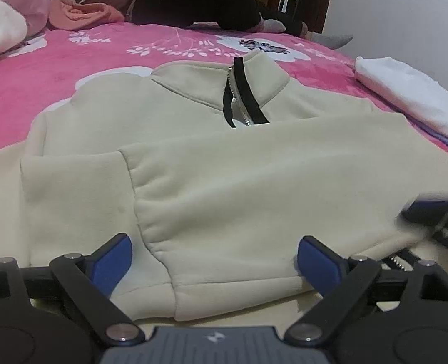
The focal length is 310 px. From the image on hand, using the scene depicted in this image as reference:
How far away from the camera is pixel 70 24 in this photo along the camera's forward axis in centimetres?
60.5

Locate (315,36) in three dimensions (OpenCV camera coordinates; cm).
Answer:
(37.1, -58.0, 111.3)

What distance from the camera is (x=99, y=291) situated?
0.076 meters

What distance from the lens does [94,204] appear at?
15.3 centimetres

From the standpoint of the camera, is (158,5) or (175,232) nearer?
(175,232)

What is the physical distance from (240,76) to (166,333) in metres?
0.277

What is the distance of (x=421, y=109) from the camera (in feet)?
1.403

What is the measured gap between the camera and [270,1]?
2.443 m

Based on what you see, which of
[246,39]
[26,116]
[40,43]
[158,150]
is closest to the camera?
[158,150]

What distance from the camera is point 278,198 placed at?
18.7 centimetres

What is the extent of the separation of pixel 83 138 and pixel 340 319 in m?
0.196

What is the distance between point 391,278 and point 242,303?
7.0cm

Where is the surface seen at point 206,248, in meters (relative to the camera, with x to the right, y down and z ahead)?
(-0.009, 0.033, 0.154)

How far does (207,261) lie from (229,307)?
0.96 inches

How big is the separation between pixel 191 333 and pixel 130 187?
0.396 ft

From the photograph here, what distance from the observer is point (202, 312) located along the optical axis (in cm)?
12.8

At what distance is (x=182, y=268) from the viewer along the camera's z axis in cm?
13.7

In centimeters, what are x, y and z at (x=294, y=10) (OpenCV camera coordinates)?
(72.6, -172.4, 275.8)

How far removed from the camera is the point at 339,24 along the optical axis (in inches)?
66.73

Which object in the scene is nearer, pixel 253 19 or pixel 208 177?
pixel 208 177

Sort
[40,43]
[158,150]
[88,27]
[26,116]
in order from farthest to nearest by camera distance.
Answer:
[88,27], [40,43], [26,116], [158,150]

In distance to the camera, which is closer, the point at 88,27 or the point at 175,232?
the point at 175,232
